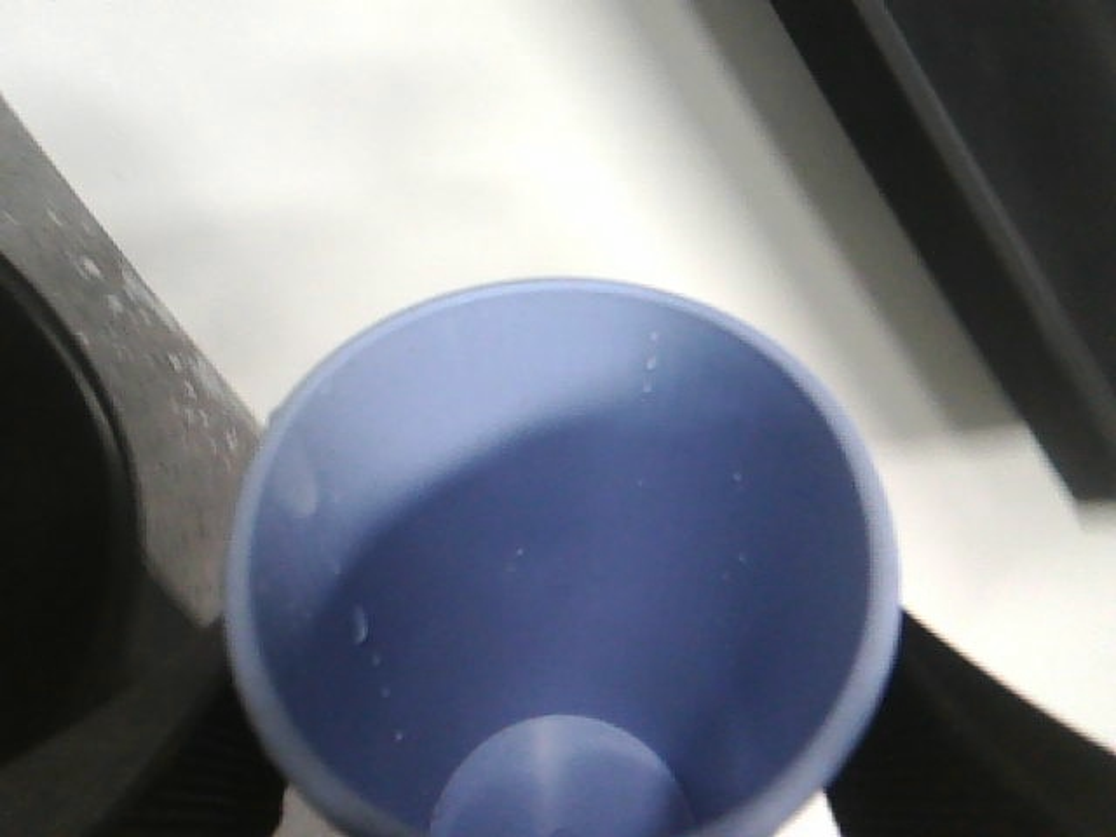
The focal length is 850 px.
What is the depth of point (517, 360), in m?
0.127
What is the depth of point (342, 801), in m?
0.075
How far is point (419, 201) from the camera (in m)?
0.360
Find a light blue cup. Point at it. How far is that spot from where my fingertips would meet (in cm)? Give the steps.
Where the fingertips would meet: at (569, 632), depth: about 11.7 cm
Light blue cup: at (564, 579), depth: about 15.4 cm
Ahead = object depth - fingertip depth = 15.4 - 11.7 = 3.7 cm
Right of the fingertips: about -0.1 cm
Down from the fingertips: about 0.1 cm
Distance = sqrt(ahead^2 + right^2 + down^2) = sqrt(3.7^2 + (-0.1)^2 + 0.1^2) = 3.7 cm
